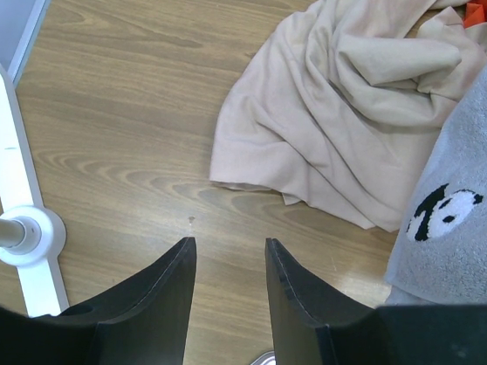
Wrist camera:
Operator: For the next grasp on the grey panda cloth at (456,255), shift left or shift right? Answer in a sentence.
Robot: In the photo, the grey panda cloth at (456,255) is found to the right of the gripper.
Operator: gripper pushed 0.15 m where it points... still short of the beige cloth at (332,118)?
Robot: yes
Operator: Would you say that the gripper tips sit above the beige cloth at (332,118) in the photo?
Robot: No.
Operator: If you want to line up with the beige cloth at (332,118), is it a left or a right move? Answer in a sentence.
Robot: With respect to the fingers, the beige cloth at (332,118) is located on the right.
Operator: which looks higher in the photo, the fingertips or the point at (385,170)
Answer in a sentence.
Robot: The point at (385,170) is higher in the photo.
